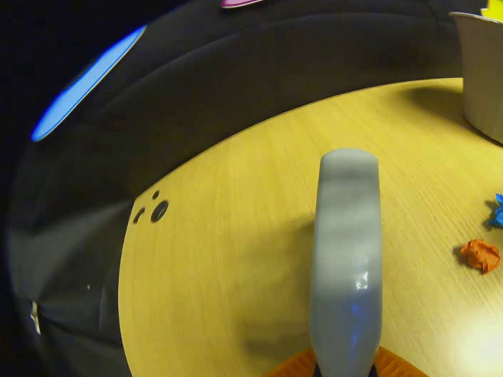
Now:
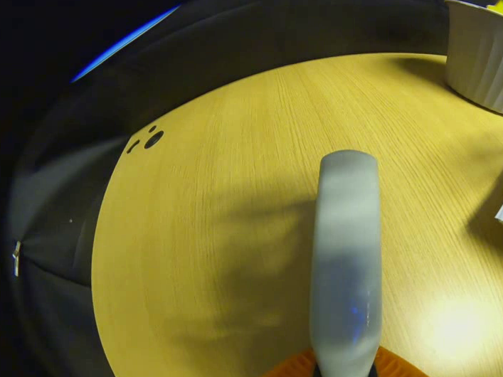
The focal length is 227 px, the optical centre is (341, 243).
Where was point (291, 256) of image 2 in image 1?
hidden
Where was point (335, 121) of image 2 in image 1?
hidden
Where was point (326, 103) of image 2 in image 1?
hidden
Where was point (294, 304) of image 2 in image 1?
out of view
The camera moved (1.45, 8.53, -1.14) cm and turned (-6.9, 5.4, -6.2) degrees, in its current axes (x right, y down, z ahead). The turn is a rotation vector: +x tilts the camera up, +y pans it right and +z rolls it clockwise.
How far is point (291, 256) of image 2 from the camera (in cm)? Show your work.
In image 1: hidden, so can't triangulate
Depth ≈ 17.6 cm
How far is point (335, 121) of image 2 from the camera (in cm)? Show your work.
In image 1: hidden, so can't triangulate
Depth ≈ 21.7 cm
